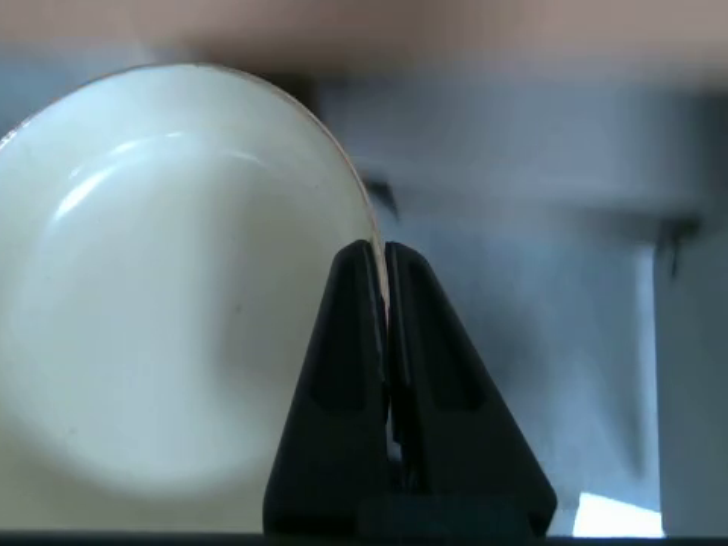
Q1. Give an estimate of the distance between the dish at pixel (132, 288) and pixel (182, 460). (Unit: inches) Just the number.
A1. 2.2

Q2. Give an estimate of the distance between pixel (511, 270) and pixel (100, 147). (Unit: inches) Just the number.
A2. 31.2

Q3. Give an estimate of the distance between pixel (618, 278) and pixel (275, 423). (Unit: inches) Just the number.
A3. 31.7

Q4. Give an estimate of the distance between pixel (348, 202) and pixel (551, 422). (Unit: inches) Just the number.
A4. 32.3

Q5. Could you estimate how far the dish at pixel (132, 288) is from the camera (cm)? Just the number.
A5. 15.9

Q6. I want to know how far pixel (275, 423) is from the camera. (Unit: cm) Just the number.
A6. 14.7

